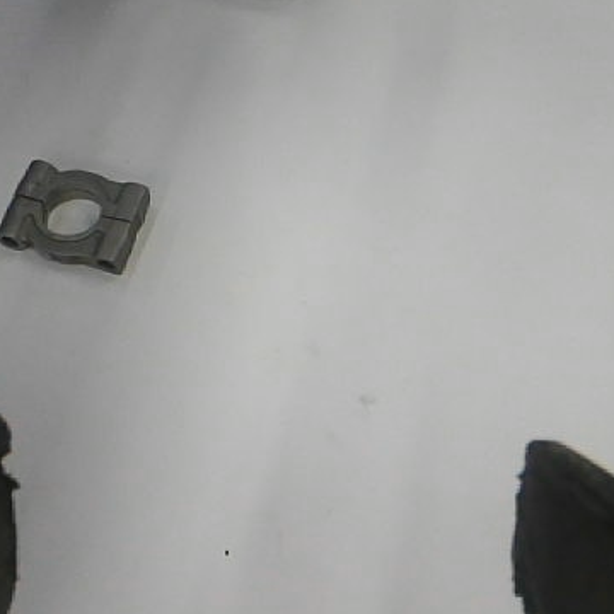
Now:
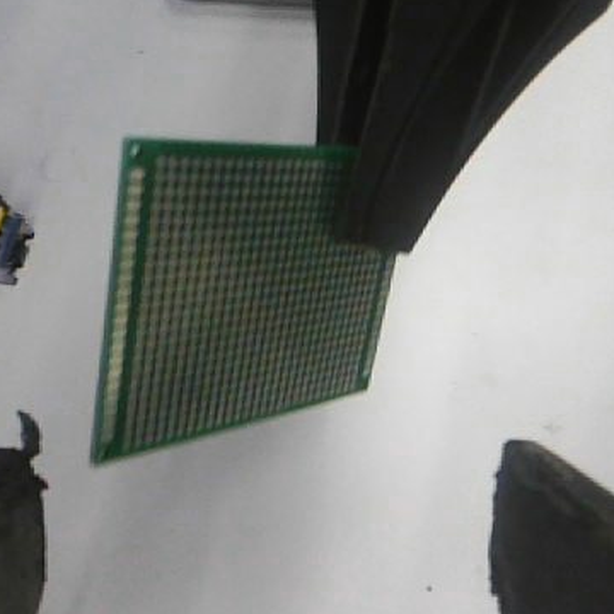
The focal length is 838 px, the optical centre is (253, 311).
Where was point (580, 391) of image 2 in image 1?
[401, 367]
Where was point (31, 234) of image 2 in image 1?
out of view
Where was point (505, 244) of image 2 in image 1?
[344, 220]
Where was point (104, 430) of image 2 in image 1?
moved
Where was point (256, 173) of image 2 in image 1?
moved
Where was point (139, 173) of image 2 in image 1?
moved
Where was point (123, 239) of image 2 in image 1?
moved
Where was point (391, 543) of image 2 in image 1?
[201, 506]
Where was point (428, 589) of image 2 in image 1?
[234, 554]
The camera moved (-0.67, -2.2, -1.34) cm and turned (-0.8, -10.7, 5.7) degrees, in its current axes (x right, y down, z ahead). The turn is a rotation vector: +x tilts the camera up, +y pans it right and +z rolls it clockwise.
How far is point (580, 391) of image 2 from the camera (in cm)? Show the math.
Same point in image 1: (401, 367)
Lens distortion: small
Without the rotation = (401, 367) rotated by (0.8, 10.7, -5.7) degrees = (574, 334)
Parallax in y = 334 - 391 = -57 px
Pixels from centre = 334 - 311 = 23 px
Depth = (focal length × move down - pixels from centre × move ahead) / parallax = (838 × (-2.2) - 23 × (-1.34)) / (-57) = (-1843.6 - (-30.82)) / (-57) = -1812.78 / (-57) = 31.8 cm
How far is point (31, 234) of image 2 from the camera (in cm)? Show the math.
Same point in image 1: out of view, so can't triangulate
Depth by eye ≈ 39.8 cm
